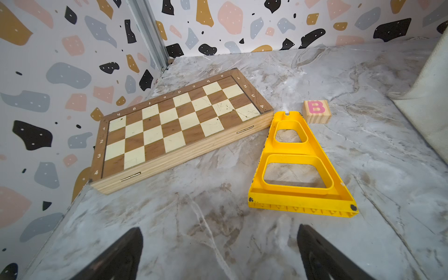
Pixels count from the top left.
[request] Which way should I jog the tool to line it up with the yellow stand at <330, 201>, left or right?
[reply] right
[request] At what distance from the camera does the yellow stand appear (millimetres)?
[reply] approximately 148 millimeters
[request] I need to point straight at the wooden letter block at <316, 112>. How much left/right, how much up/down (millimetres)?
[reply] right by 131 millimeters / up by 28 millimeters
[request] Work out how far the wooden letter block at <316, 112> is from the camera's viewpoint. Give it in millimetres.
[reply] approximately 217 millimeters
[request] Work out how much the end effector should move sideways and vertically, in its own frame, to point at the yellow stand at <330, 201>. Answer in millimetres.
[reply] right by 102 millimeters / down by 23 millimeters
